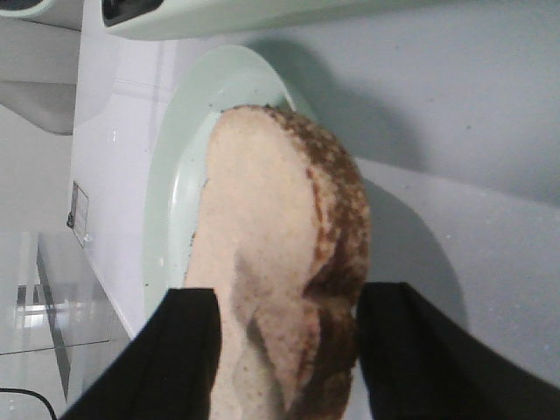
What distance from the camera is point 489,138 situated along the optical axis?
0.359 feet

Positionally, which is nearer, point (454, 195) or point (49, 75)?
point (454, 195)

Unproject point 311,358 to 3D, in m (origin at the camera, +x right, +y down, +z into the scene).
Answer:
(0.008, 0.038, 0.104)

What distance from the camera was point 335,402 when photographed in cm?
11.0

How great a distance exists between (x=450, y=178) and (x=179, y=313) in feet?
0.261

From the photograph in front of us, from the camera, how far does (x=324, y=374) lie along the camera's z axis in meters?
0.106

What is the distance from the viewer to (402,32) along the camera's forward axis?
134mm

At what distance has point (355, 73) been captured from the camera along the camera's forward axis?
149 millimetres

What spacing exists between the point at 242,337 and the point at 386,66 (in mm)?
96

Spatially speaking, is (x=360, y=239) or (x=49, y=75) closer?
(x=360, y=239)

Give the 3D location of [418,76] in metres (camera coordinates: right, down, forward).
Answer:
(0.042, -0.036, 0.128)

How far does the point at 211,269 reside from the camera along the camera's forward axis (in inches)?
6.08

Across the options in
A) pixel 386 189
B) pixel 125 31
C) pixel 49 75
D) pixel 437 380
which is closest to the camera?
pixel 437 380

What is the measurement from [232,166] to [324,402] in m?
0.075

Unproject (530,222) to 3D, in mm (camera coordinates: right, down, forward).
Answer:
(58, 5, 100)

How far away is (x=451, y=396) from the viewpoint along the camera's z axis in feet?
0.252

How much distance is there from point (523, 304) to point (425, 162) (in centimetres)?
4.5

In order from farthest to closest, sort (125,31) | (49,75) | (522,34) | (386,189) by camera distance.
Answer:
(49,75) > (125,31) > (386,189) > (522,34)

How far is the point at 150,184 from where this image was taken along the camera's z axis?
0.272m

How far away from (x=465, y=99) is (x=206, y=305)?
0.285 ft

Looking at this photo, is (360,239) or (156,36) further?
(156,36)

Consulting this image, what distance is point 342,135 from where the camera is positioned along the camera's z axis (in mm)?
154
